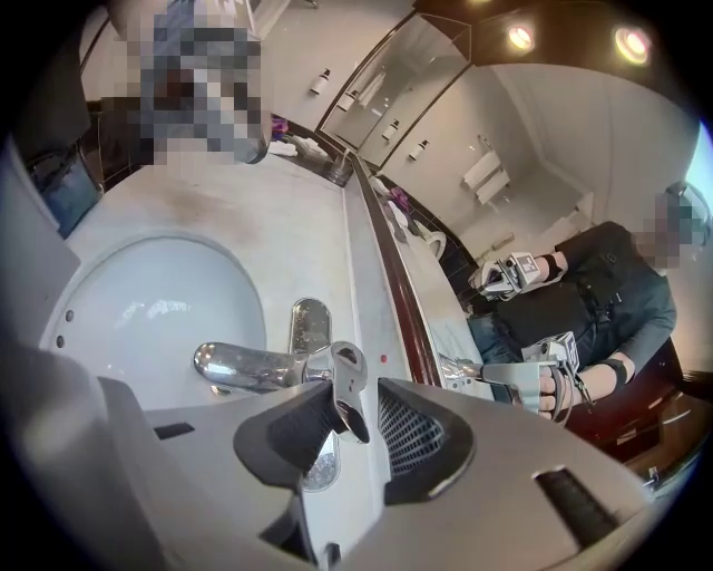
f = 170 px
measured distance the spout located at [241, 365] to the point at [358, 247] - 13.6 inches
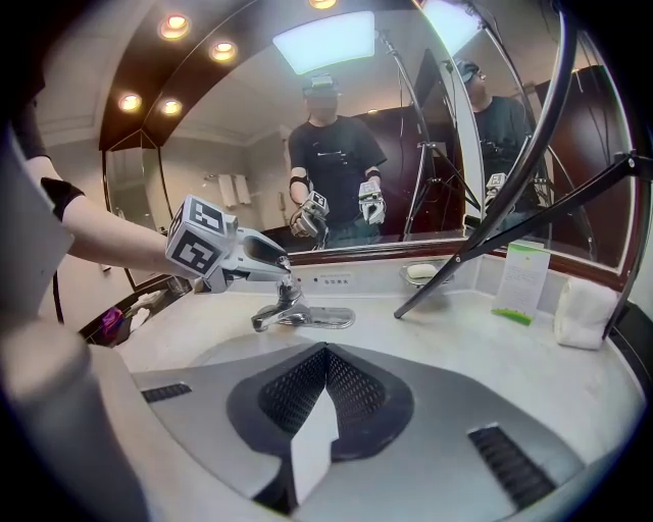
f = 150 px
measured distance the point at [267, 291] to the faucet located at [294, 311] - 8.7 inches
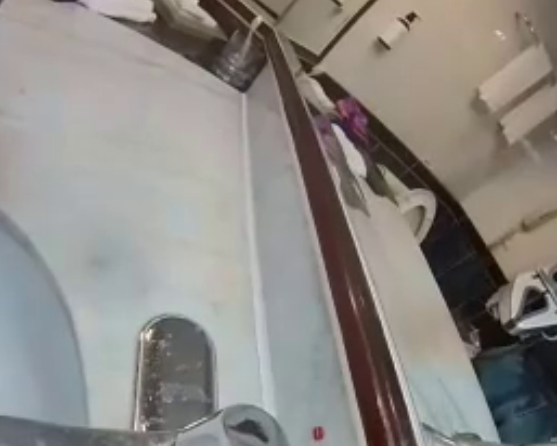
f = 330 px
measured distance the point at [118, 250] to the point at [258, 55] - 25.4 inches
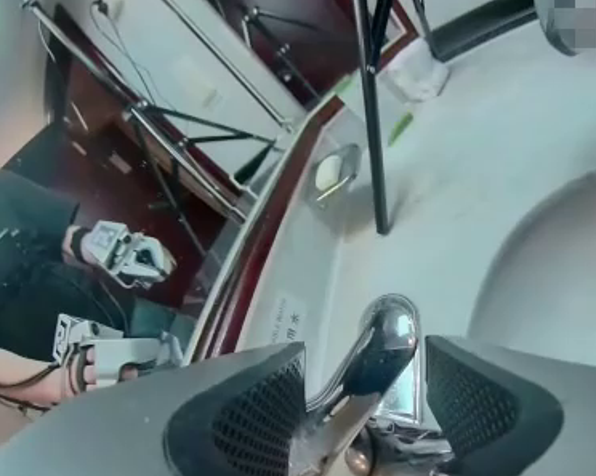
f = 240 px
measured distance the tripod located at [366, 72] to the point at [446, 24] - 19.5 inches
